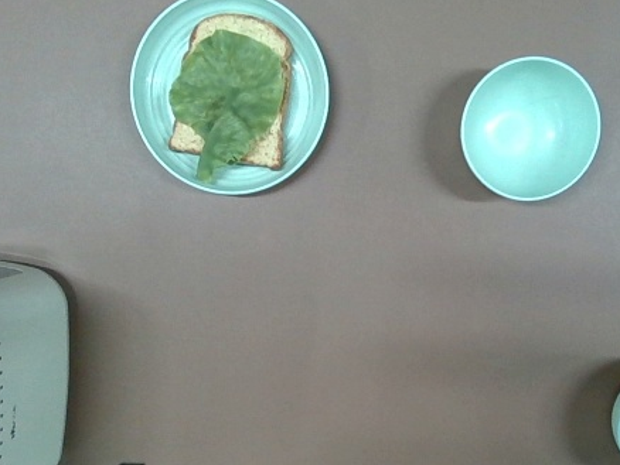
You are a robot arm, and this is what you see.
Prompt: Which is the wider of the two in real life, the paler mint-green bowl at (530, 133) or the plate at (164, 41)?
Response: plate

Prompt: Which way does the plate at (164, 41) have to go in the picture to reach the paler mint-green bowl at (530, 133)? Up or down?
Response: down

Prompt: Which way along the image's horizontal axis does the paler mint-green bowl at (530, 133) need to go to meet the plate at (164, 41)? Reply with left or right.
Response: left

